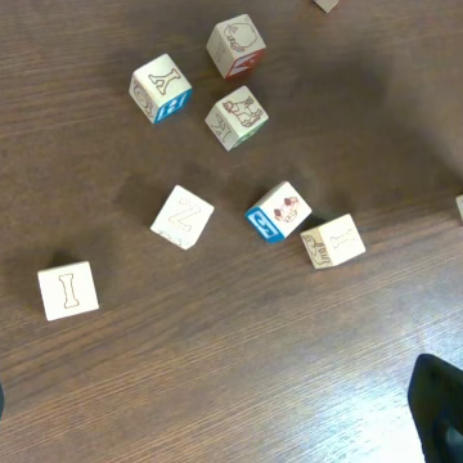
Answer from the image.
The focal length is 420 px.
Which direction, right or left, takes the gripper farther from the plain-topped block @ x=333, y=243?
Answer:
left
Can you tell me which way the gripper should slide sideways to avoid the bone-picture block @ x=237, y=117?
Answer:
left
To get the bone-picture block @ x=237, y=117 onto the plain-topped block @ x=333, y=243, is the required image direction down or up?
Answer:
down
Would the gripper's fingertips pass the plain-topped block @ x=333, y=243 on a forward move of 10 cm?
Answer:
no
